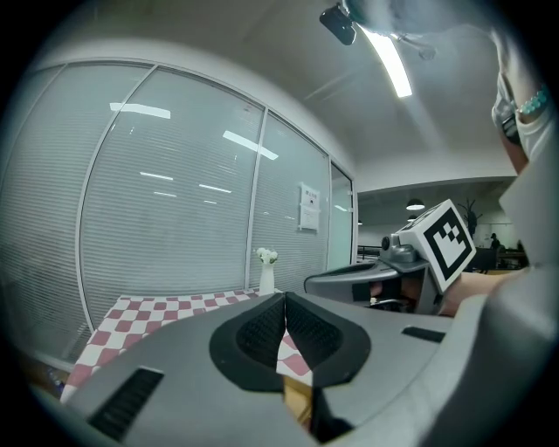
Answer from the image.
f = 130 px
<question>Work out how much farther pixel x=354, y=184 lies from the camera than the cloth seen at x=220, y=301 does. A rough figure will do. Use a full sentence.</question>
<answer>Pixel x=354, y=184 sits deeper in the scene than the cloth seen at x=220, y=301, by 173 cm.</answer>
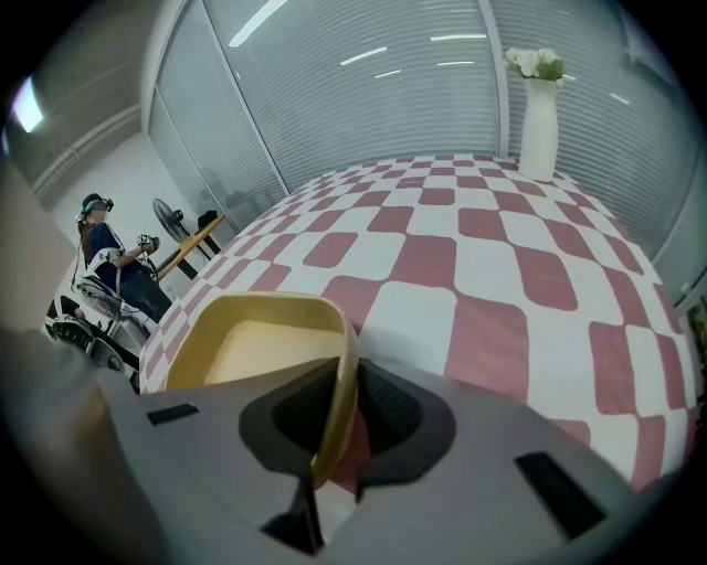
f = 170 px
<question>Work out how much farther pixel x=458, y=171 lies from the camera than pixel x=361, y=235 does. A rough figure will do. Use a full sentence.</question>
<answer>Pixel x=458, y=171 sits deeper in the scene than pixel x=361, y=235, by 9 cm.</answer>
